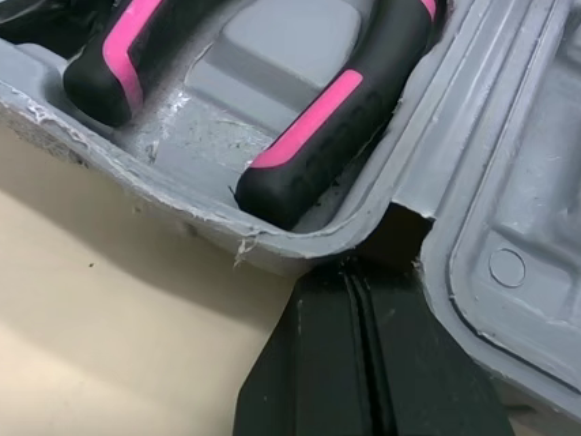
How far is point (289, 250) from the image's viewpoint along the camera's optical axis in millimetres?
78

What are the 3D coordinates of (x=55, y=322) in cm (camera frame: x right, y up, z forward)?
(-4.2, -1.9, 9.5)

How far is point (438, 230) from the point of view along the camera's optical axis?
81 millimetres

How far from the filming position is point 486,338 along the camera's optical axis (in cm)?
7.4

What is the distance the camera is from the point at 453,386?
0.207 ft

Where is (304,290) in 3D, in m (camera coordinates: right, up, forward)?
(0.002, -0.011, 0.078)

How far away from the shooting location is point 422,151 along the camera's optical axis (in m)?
0.09

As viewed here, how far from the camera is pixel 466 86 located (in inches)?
3.73

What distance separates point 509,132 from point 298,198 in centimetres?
3.9

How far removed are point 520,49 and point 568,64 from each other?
22mm

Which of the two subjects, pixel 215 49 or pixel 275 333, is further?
pixel 215 49

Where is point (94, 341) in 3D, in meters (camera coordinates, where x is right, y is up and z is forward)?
(-0.035, -0.022, 0.094)

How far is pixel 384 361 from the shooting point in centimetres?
6.5

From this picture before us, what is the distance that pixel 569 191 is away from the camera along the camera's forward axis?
0.10 metres

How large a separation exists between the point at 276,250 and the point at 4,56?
56mm

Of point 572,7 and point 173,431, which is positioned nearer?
point 173,431

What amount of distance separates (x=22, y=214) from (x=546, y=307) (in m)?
0.10

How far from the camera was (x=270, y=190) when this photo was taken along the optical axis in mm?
85

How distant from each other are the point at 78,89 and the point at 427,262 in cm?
6.2
